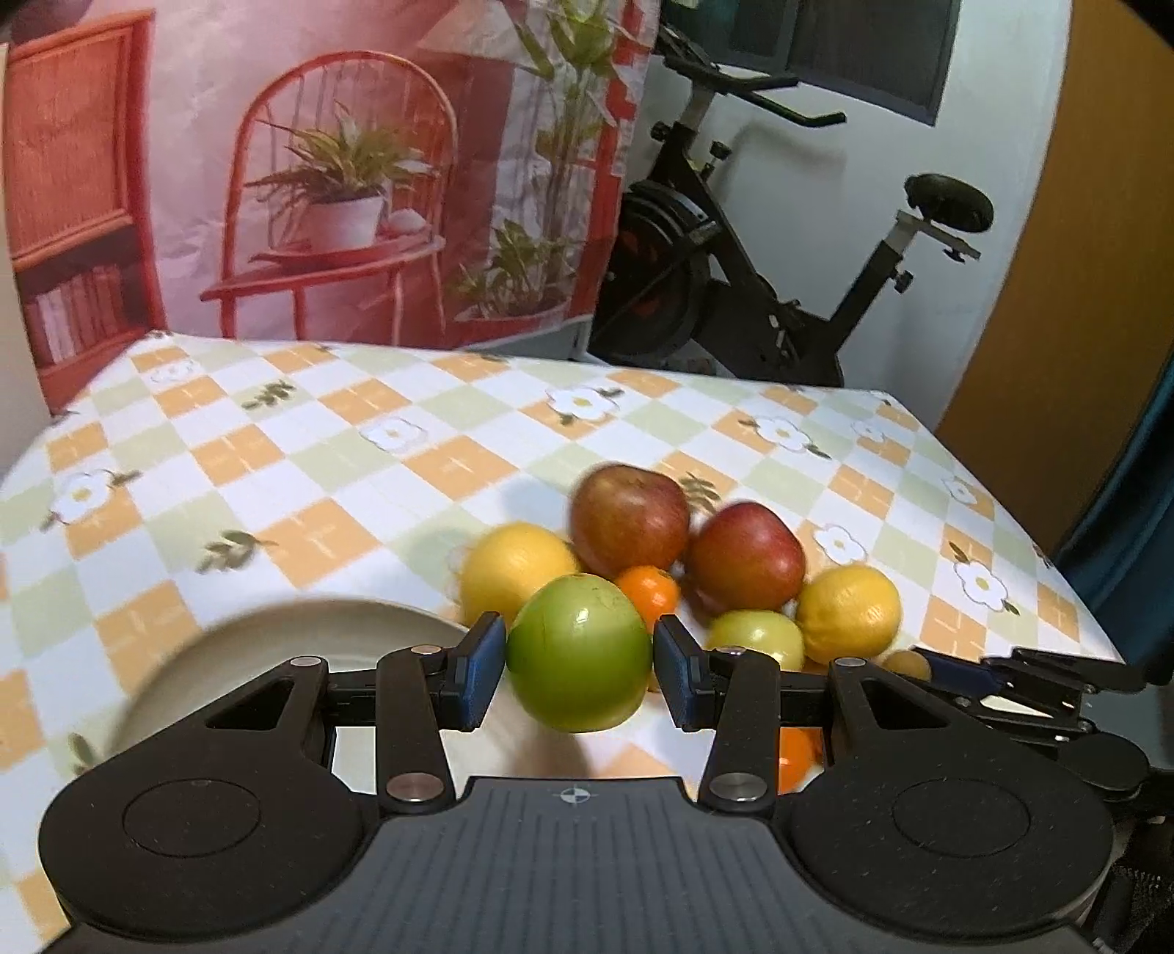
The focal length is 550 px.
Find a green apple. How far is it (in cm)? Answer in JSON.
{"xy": [580, 654], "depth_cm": 14.0}
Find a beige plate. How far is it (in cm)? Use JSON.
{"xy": [294, 624], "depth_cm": 21.3}
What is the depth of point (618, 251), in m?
1.35
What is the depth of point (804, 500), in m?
0.39
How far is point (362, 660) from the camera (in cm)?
21.9
